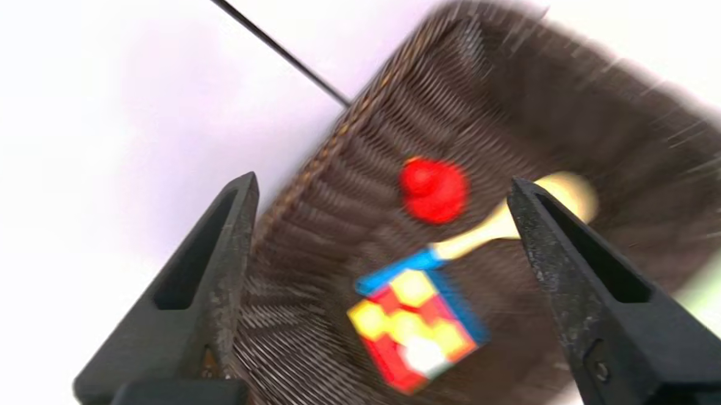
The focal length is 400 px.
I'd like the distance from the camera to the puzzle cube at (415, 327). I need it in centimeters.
24.8 centimeters
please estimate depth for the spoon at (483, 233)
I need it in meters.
0.303 meters
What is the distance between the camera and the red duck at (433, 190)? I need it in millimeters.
298 millimeters
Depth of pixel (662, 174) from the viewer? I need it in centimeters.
21.2 centimeters
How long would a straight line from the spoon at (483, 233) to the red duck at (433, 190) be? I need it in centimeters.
5.1 centimeters
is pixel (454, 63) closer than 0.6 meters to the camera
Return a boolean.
true
